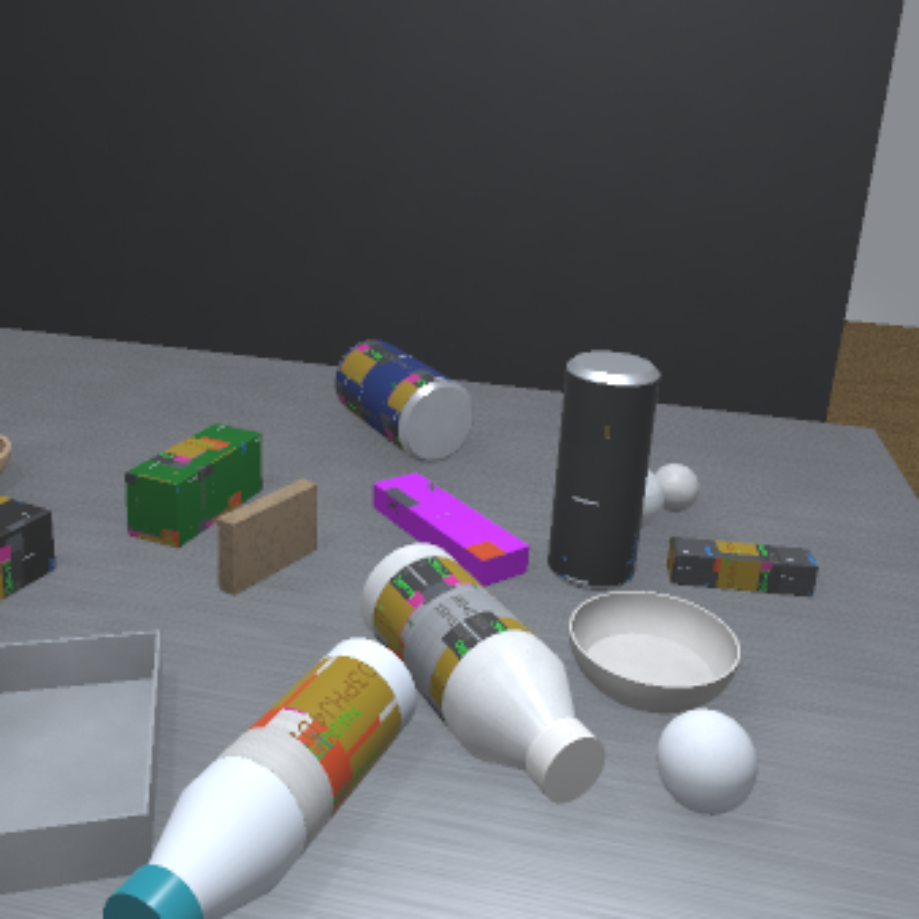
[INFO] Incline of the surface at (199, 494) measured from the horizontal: 90°
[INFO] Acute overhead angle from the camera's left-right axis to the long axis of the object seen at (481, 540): 54°
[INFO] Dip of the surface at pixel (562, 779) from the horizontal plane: 90°
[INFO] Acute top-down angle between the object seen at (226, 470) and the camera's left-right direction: 69°
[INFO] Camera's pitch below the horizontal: 23°
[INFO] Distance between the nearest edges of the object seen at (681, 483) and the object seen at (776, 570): 68mm
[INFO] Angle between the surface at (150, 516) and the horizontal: 90°
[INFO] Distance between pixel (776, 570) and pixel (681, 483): 103mm
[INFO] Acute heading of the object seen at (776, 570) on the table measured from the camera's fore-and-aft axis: 86°
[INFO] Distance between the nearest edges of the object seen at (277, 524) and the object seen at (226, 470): 53mm
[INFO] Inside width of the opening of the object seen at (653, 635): 81mm
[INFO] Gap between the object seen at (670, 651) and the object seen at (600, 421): 41mm
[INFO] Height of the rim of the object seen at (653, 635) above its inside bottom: 20mm
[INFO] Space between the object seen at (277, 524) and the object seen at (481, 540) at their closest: 61mm
